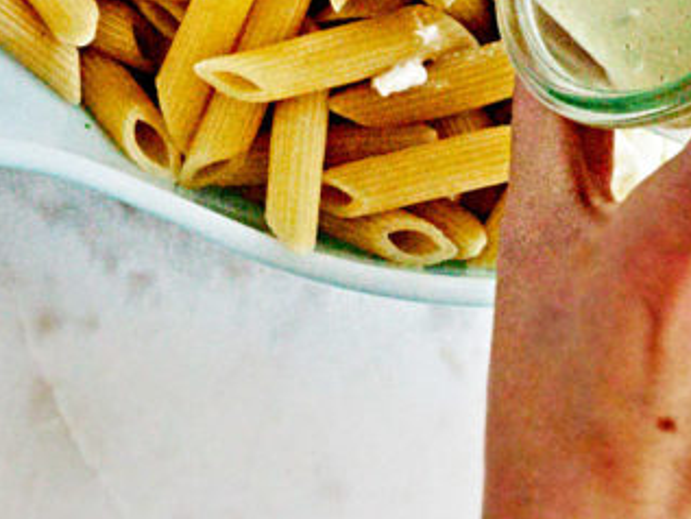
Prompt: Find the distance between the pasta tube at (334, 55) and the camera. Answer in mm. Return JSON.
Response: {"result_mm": 459}

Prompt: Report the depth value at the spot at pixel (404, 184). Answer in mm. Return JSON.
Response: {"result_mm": 465}

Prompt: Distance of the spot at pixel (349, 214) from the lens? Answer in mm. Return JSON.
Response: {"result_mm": 471}

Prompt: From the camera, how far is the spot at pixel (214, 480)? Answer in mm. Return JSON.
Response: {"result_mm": 520}

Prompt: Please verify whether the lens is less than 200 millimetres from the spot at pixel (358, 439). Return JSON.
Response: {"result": false}

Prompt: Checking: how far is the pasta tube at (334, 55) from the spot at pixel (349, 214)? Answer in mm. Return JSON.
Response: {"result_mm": 31}

